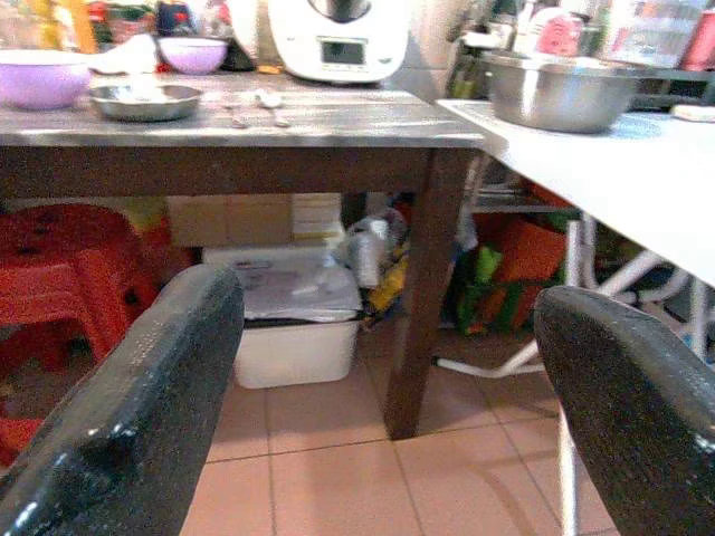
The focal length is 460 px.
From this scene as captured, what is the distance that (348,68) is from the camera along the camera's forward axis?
94.4 centimetres

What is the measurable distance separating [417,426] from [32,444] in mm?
1091

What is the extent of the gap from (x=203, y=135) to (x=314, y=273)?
596 millimetres

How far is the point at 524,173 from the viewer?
66.0cm

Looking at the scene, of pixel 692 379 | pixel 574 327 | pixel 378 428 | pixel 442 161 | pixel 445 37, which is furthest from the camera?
pixel 445 37

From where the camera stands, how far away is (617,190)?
0.50 meters

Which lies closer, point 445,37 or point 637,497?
point 637,497

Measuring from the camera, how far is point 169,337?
69 mm

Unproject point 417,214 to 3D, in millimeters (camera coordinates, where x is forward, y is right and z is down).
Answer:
(778, 91, -89)

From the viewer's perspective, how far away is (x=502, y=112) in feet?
2.62

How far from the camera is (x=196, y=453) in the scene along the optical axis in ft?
0.25

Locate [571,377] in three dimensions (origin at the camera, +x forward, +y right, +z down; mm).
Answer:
(87, 40, 21)

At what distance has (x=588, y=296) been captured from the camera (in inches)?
3.52

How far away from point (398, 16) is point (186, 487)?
3.549 feet

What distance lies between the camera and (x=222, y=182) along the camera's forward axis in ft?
2.14

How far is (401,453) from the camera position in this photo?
3.349 feet

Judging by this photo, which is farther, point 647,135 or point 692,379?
point 647,135

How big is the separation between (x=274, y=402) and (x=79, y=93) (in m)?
0.78

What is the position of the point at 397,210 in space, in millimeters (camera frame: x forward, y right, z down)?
(1309, 96, -162)

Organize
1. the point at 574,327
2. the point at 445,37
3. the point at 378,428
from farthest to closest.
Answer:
the point at 445,37, the point at 378,428, the point at 574,327

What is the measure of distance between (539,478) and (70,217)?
3.689 ft

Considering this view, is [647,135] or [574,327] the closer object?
[574,327]

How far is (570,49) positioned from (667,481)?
1.08 m
